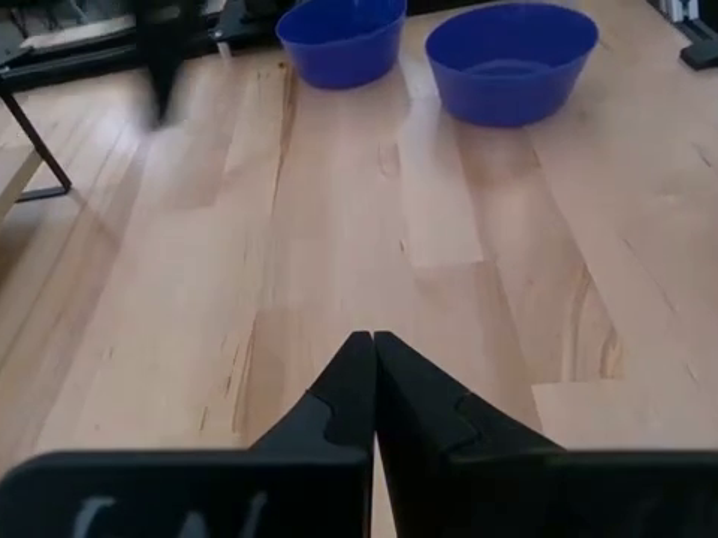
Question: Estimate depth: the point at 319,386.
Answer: Approx. 7.7 cm

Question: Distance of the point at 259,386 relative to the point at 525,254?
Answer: Approx. 16.9 cm

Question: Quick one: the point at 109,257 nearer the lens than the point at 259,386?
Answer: No

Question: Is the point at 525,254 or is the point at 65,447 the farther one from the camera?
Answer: The point at 525,254

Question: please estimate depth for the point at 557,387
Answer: Approx. 23.2 cm

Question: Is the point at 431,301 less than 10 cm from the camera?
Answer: No

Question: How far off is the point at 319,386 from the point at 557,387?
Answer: Approx. 18.8 cm

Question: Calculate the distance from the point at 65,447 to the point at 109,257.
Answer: Approx. 14.2 cm

